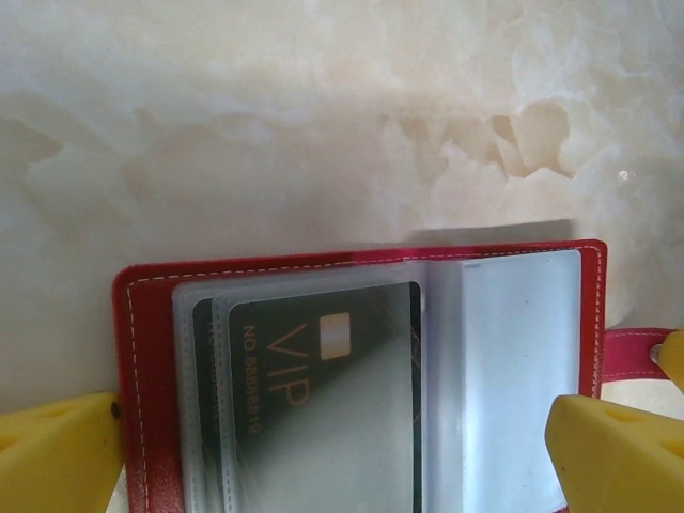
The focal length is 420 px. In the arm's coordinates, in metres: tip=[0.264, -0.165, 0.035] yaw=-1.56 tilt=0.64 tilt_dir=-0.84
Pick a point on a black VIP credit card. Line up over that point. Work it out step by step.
Black VIP credit card: pixel (326, 363)
Spot straight below the gripper: (320, 400)
Offset right in the picture ≈ 0.001 m
Offset up in the picture ≈ 0.009 m
Picture right, in the arm's axes = (cos(yaw), sin(yaw)) = (cos(-1.56), sin(-1.56)) = (0.011, -1.000)
Picture up, in the arm's axes = (-sin(yaw), cos(yaw)) = (1.000, 0.011)
Move = offset right · picture right + offset up · picture up = 0.001 · (0.011, -1.000) + 0.009 · (1.000, 0.011) = (0.009, -0.001) m
Goal = tip + move = (0.264, -0.165) + (0.009, -0.001) = (0.273, -0.166) m
Length of the move = √(0.009² + (-0.001)²) = 0.009 m
Lined up to begin with (within 0.02 m)? 0.009 < 0.02, so yes
